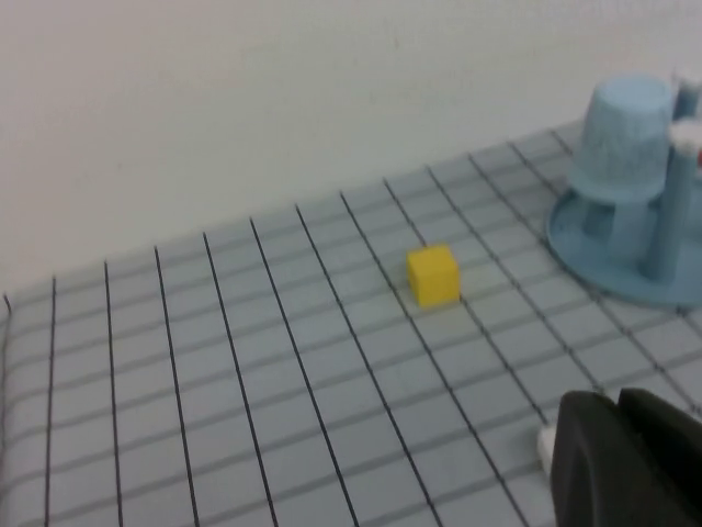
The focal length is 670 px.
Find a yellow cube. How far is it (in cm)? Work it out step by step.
Pixel: (432, 266)
Edges: (427, 247), (441, 303)
Apparent span = √((441 − 427)² + (303 − 247)²) = 58 px
Real span ≈ 5.3 cm
Distance from the camera = focal length × real span / apparent span = 670 × 5.3 / 58 = 61.2 cm
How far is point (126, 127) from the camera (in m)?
0.626
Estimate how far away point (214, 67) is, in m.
0.621
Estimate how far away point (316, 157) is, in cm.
72.0
